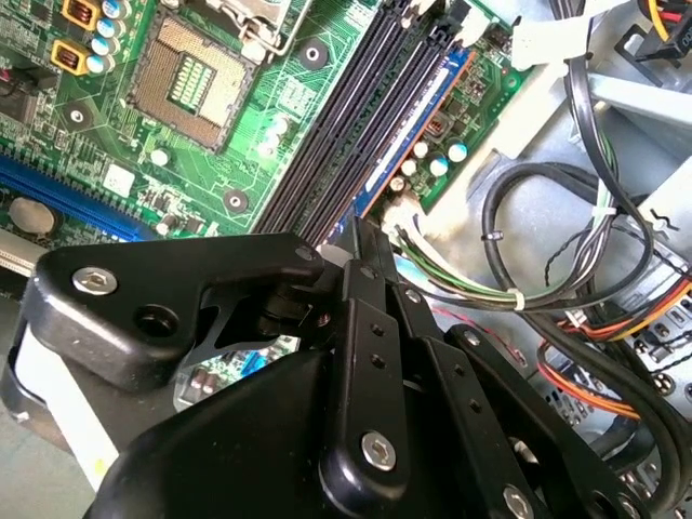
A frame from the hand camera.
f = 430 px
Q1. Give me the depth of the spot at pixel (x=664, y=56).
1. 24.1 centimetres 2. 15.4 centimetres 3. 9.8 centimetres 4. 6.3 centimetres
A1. 2. 15.4 centimetres

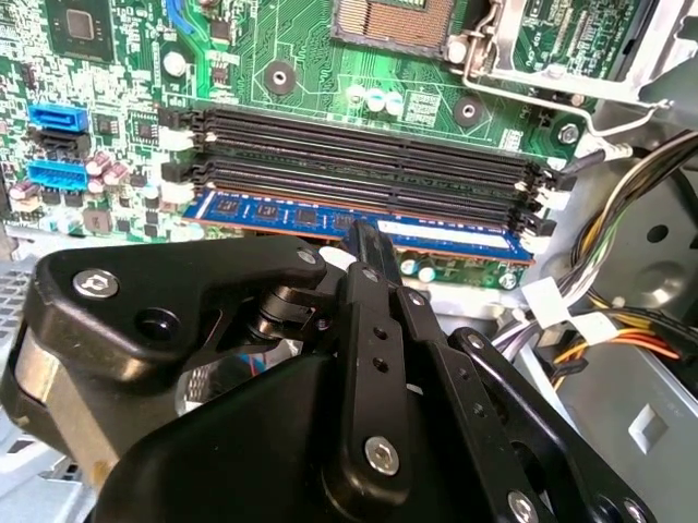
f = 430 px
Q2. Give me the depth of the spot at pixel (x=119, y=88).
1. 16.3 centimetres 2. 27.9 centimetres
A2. 1. 16.3 centimetres

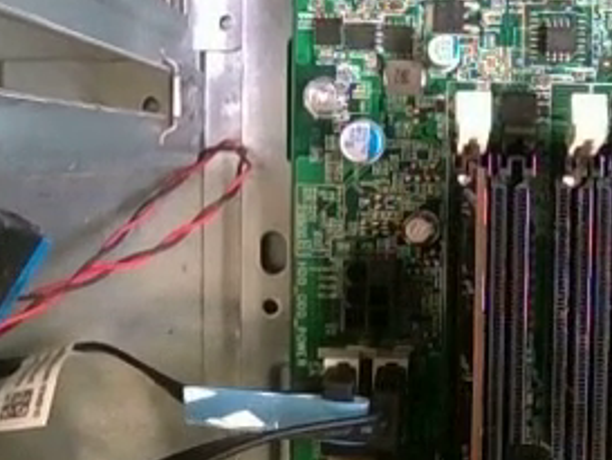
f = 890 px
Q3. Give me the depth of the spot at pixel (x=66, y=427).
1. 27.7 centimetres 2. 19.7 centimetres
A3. 2. 19.7 centimetres

